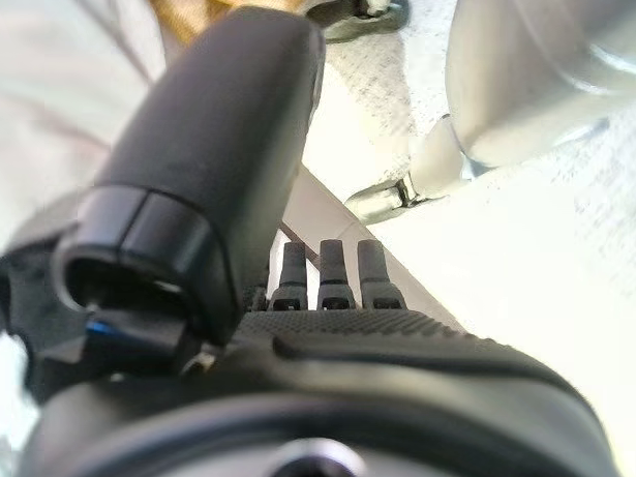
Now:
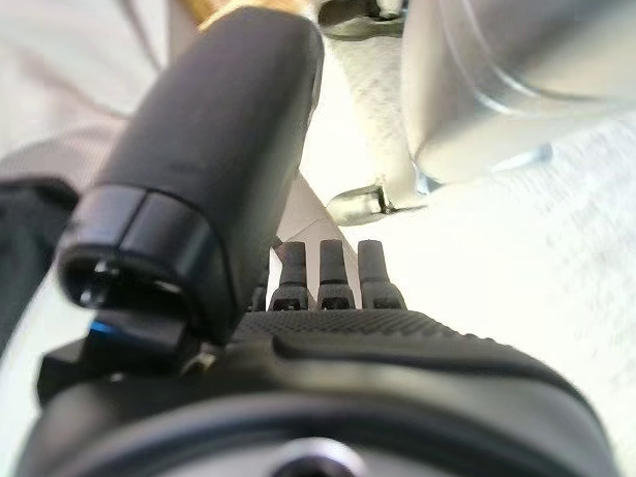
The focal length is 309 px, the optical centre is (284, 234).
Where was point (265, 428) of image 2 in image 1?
on the gripper
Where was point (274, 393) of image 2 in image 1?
on the gripper
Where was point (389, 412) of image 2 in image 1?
on the gripper
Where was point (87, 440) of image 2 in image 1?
on the gripper
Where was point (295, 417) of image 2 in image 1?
on the gripper
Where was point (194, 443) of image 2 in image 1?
on the gripper
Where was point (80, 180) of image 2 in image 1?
hidden
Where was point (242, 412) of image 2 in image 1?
on the gripper
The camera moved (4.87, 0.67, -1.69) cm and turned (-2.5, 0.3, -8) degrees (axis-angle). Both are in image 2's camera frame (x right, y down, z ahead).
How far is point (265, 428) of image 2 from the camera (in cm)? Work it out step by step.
In image 1: it moves with the camera, so can't triangulate
Estimated depth ≈ 4.7 cm
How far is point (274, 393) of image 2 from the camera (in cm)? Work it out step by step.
In image 1: it moves with the camera, so can't triangulate
Estimated depth ≈ 5.0 cm
